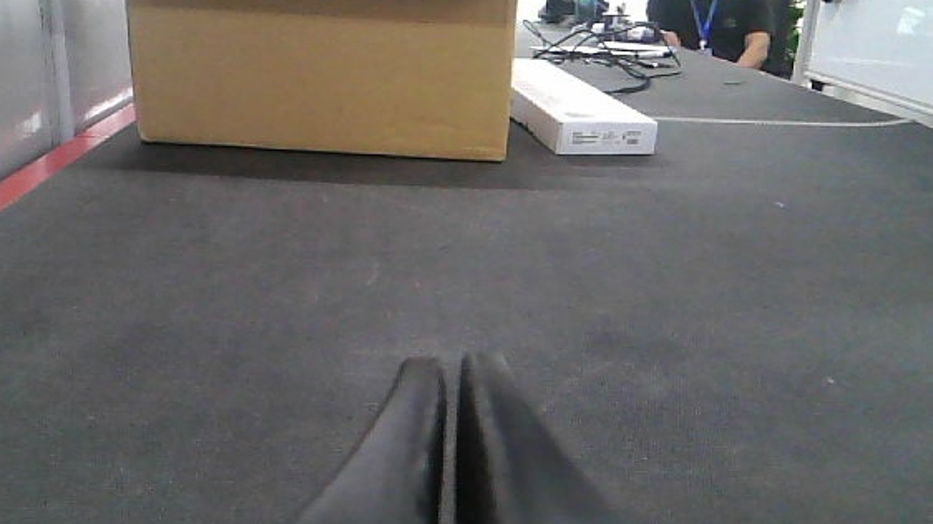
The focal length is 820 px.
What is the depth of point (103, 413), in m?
0.45
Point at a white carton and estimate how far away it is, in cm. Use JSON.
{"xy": [565, 110], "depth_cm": 113.8}
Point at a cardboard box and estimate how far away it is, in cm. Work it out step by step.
Position in the image: (269, 43)
Opposite edges: (129, 36), (510, 59)
Apparent size = sqrt((510 - 129)^2 + (59 - 36)^2) = 382 px
True size: about 44.8 cm
Depth = focal length * true size / apparent size = 820 * 44.8 / 382 = 96.2 cm
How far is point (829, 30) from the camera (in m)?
1.78
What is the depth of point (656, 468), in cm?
43.4
